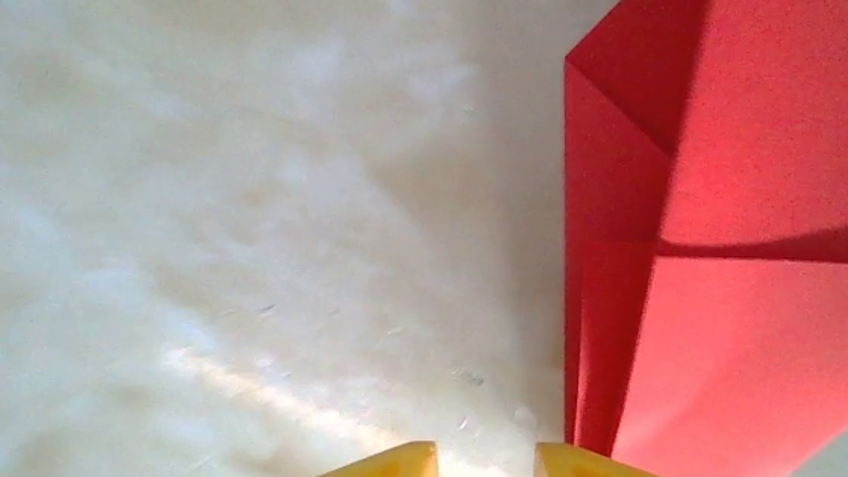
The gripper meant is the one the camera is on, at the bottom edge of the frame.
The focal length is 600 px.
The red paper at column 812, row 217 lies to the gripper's right.
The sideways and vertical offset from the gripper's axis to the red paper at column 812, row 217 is 0.070 metres right and 0.023 metres up.
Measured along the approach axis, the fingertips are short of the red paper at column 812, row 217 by 0.048 metres.
